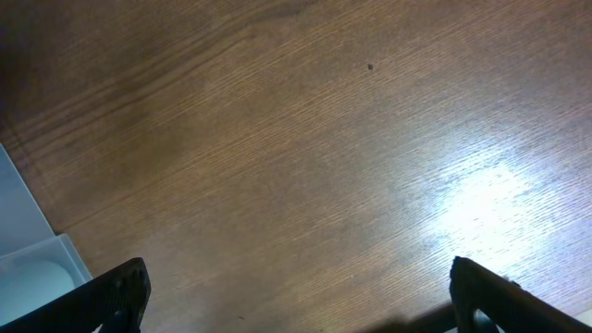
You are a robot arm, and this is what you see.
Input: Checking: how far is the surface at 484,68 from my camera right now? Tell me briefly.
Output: The range from the camera to the surface at 484,68 is 0.261 m.
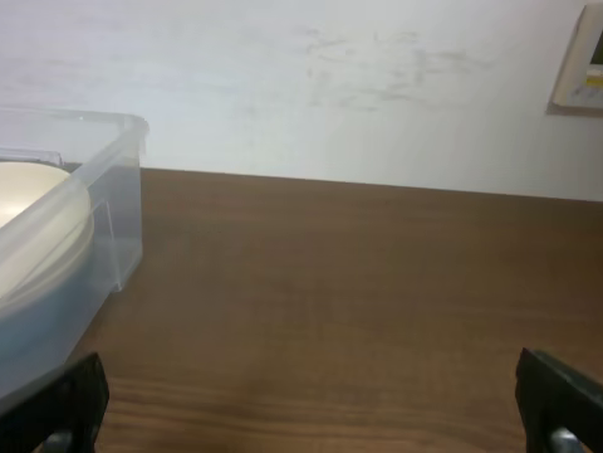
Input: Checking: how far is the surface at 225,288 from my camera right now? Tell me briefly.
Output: The range from the camera to the surface at 225,288 is 0.388 m.
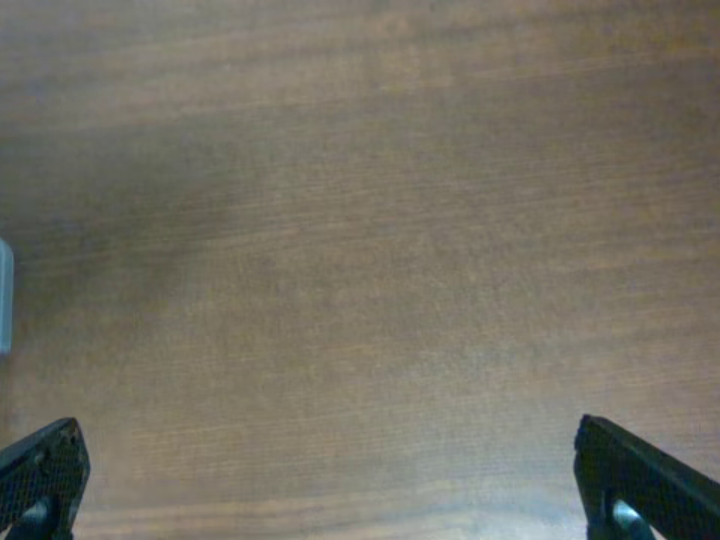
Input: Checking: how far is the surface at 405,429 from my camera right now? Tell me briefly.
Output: The range from the camera to the surface at 405,429 is 0.275 m.
